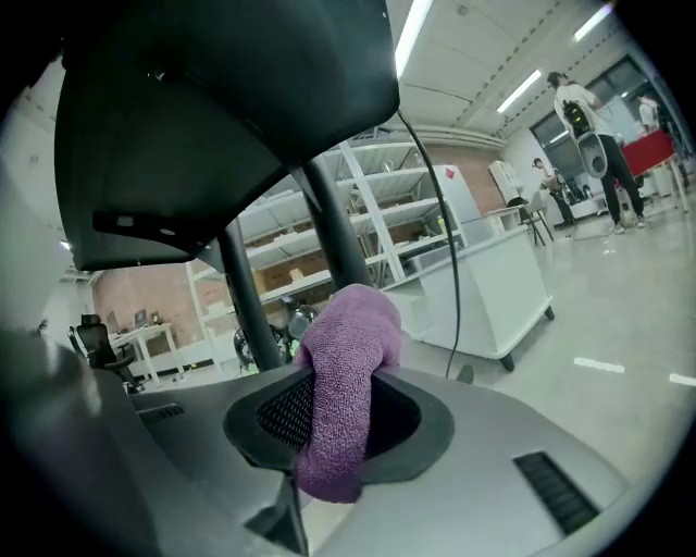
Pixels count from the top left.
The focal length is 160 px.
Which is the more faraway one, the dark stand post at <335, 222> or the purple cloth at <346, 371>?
The dark stand post
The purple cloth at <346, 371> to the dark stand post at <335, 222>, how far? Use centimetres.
~16.8 cm
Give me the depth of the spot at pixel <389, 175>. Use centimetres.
~161.3 cm
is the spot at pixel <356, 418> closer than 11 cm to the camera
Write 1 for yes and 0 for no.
1
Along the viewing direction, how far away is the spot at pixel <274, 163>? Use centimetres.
~17.0 cm
